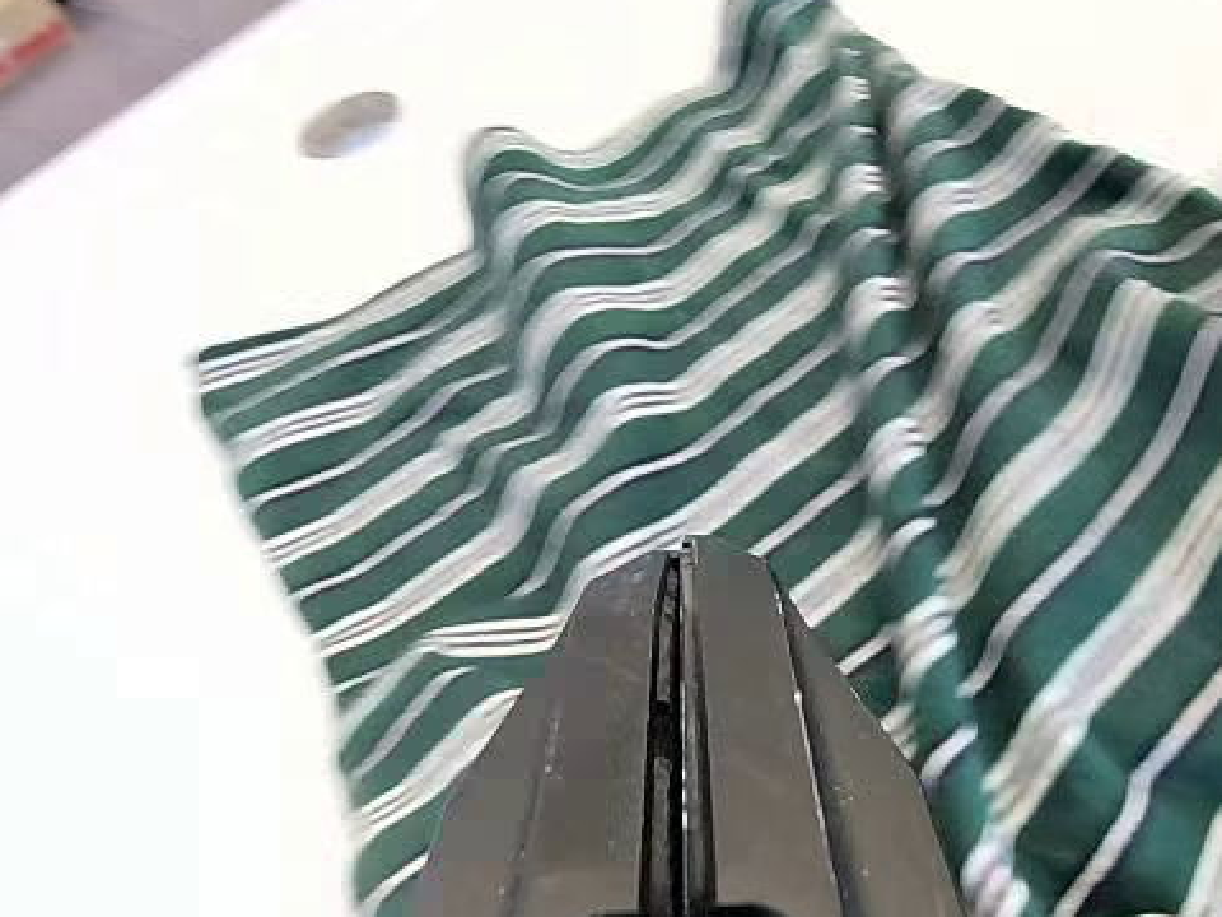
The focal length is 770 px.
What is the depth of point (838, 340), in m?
0.249
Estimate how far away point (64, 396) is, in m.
0.334
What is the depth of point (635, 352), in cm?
26.2
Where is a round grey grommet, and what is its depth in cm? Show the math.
Location: (347, 126)
Edges: (296, 146), (400, 104)
Apparent span = sqrt((400 - 296)^2 + (146 - 104)^2) = 112 px
Real span: about 5.7 cm
Distance = focal length * real span / apparent span = 770 * 5.7 / 112 = 39.2 cm
